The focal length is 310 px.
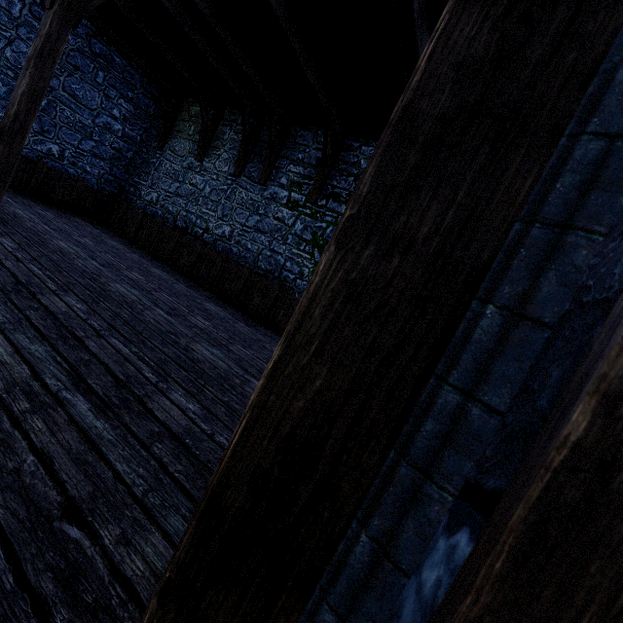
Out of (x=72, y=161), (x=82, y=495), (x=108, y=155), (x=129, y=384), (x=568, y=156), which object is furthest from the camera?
(x=108, y=155)

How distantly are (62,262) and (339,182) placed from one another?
19.0 ft

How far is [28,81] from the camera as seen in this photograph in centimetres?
483

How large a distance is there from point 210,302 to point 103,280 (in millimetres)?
2472

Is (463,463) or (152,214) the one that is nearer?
(463,463)

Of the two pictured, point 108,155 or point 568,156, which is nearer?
point 568,156

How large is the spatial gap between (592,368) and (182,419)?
8.31 ft

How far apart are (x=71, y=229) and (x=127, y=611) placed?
861cm

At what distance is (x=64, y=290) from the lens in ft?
12.2

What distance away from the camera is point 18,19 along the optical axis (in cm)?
749

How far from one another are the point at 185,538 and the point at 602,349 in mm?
1230

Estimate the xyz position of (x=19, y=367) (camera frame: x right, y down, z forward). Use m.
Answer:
(-1.97, 0.38, 2.11)

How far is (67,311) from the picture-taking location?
3.22m

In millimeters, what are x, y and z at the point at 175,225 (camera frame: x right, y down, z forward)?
(-4244, -2692, 9734)

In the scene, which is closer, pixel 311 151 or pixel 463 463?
pixel 463 463

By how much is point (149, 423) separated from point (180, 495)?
2.13ft

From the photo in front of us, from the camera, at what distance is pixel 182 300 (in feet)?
19.7

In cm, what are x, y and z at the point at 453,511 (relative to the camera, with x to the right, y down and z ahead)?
(28, 40, 62)

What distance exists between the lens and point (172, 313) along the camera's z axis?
4887 mm

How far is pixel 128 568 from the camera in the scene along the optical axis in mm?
1282

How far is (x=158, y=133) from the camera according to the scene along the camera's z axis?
33.7 ft

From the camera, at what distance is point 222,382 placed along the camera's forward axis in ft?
11.2

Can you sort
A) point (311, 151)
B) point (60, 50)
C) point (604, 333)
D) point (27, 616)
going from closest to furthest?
1. point (604, 333)
2. point (27, 616)
3. point (60, 50)
4. point (311, 151)
